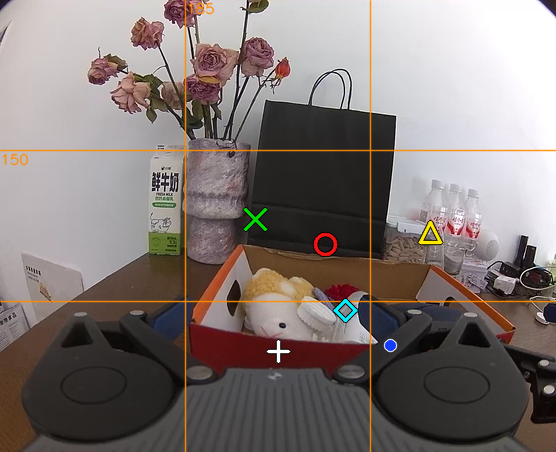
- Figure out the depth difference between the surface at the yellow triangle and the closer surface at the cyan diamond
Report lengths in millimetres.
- Along the optical axis, the surface at the yellow triangle is offset behind the surface at the cyan diamond by 218 millimetres.
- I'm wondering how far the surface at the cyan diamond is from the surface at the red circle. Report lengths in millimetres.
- distance from the surface at the red circle to the surface at the cyan diamond is roughly 245 millimetres
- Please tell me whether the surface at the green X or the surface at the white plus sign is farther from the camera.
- From the camera's viewpoint, the farther of the surface at the green X and the surface at the white plus sign is the surface at the green X.
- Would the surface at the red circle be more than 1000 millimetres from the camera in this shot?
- No.
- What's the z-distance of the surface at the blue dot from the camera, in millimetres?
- Looking through the camera, the surface at the blue dot is about 70 millimetres away.
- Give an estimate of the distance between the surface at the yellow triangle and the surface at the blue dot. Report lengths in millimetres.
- The direct distance between the surface at the yellow triangle and the surface at the blue dot works out to 477 millimetres.
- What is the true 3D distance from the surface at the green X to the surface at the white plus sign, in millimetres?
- From the surface at the green X to the surface at the white plus sign it is 324 millimetres.
